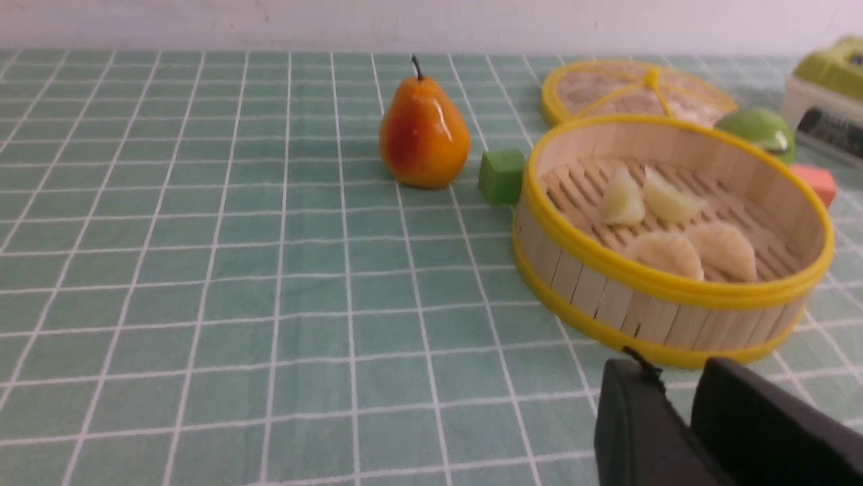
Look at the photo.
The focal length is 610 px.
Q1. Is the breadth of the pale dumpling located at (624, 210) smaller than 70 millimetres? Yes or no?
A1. Yes.

